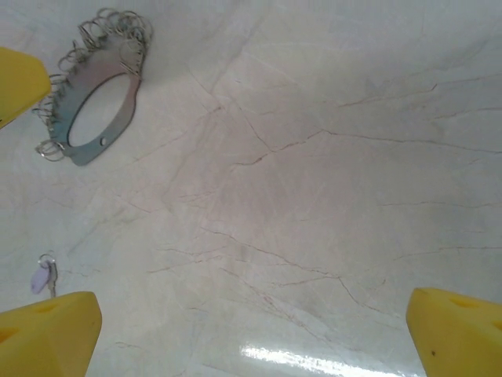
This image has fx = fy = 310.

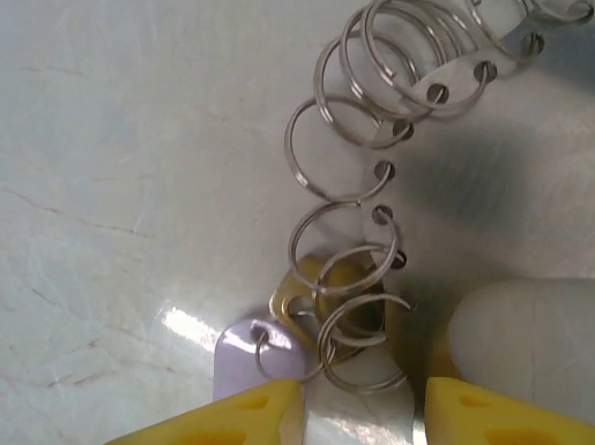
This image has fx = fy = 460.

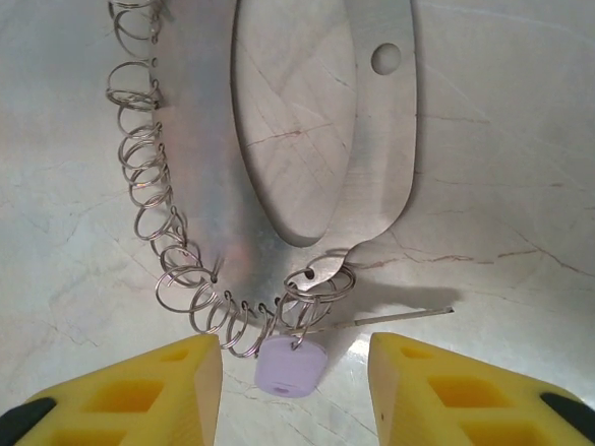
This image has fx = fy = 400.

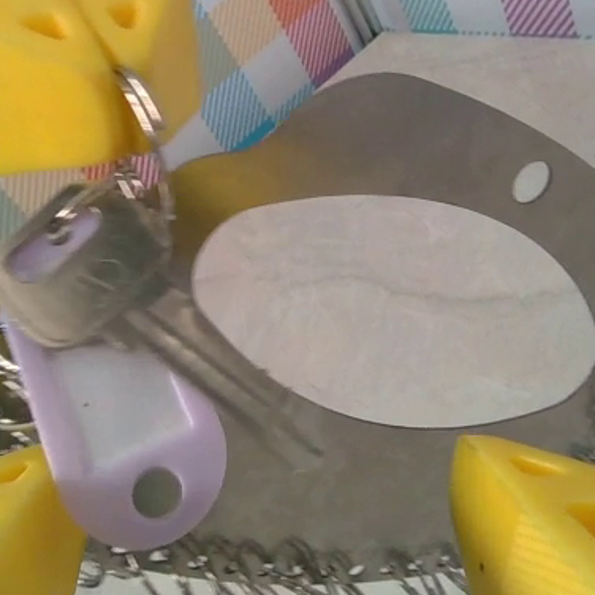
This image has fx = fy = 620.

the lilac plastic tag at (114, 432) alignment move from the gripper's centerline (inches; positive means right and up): -0.8, 0.4
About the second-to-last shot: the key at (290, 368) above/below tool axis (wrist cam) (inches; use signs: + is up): -1.5
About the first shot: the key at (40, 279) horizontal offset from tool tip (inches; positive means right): -9.4
